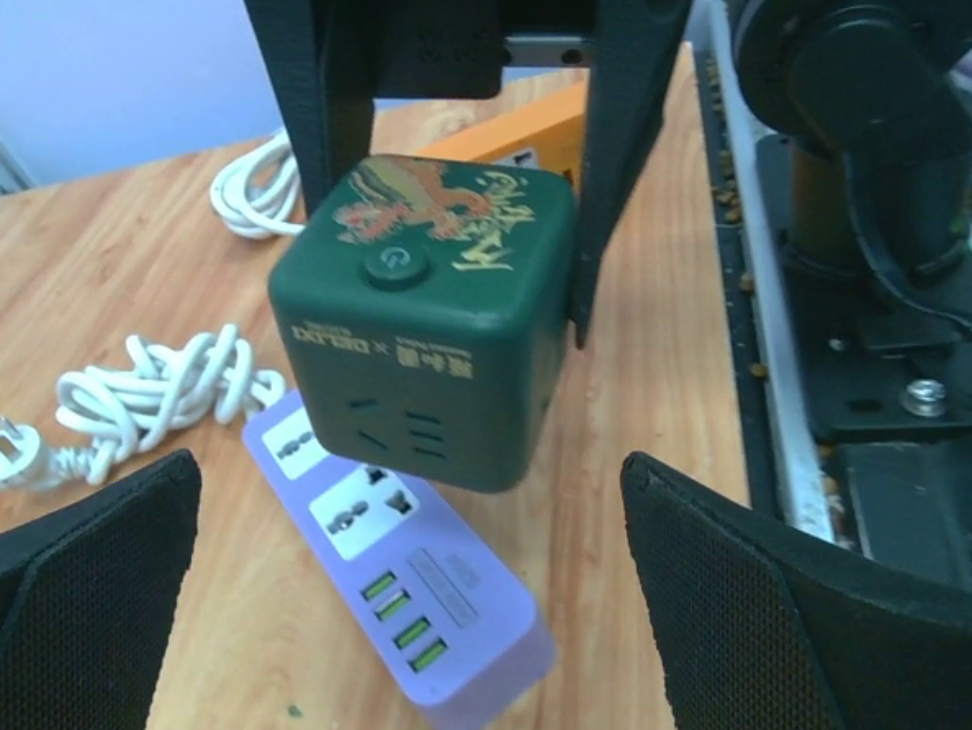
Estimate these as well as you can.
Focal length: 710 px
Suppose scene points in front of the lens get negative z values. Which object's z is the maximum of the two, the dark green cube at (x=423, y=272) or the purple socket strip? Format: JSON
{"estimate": "the dark green cube"}
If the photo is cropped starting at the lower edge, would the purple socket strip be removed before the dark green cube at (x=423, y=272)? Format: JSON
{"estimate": "yes"}
